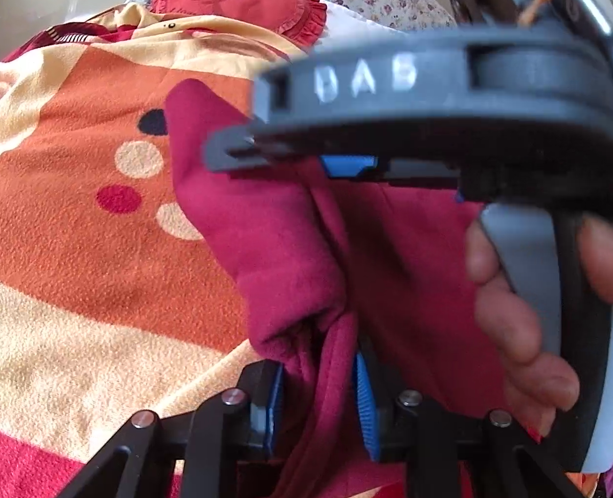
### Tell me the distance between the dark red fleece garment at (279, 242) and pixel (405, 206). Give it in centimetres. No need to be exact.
About 14 centimetres, straight-line.

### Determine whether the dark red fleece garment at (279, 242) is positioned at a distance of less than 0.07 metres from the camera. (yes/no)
no

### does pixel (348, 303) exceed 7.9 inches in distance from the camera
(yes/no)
no

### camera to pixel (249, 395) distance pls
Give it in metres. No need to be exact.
0.08 metres from the camera.

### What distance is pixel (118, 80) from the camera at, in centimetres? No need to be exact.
I'd estimate 20 centimetres.

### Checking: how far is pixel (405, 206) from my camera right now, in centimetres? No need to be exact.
23 centimetres, roughly.

